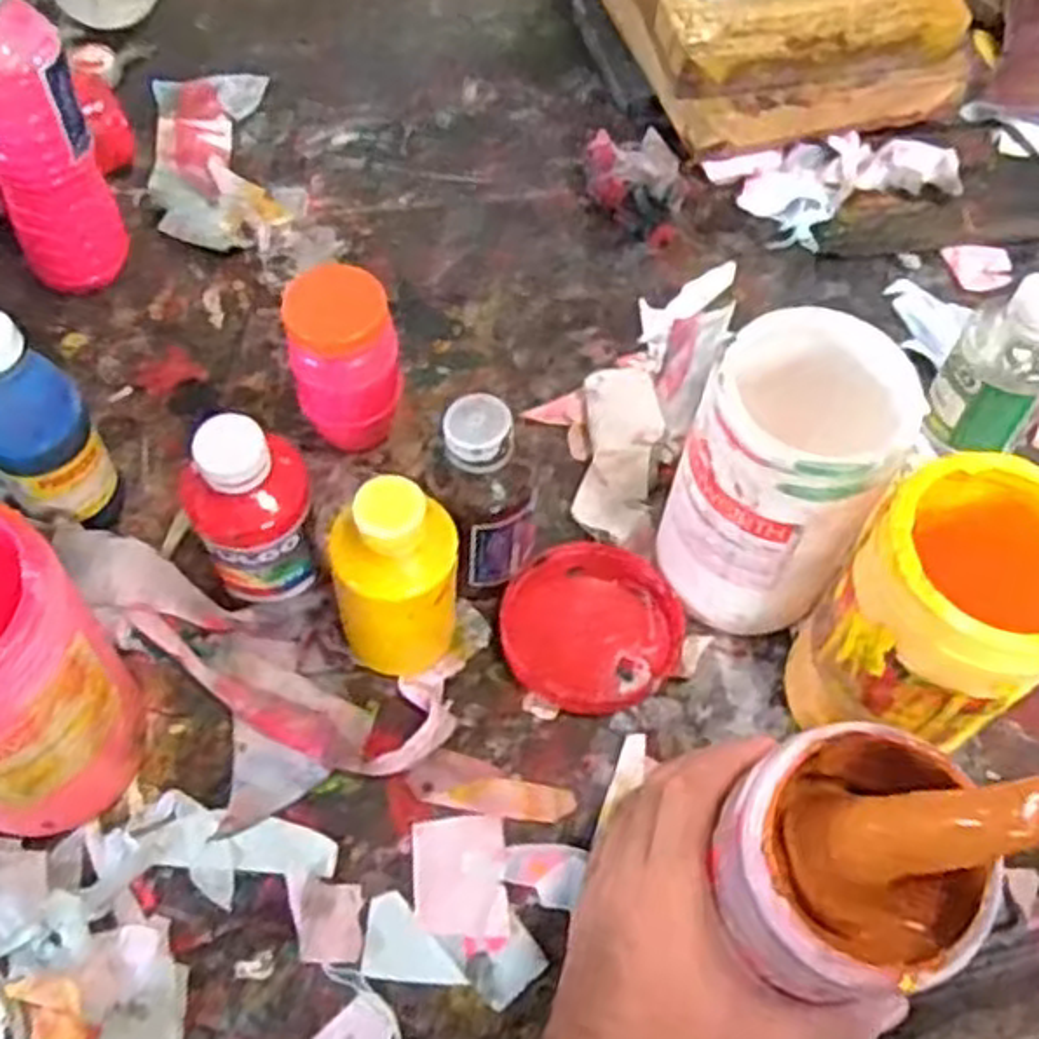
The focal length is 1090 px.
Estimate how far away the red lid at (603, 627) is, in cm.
59.5
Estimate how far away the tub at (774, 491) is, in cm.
54.3
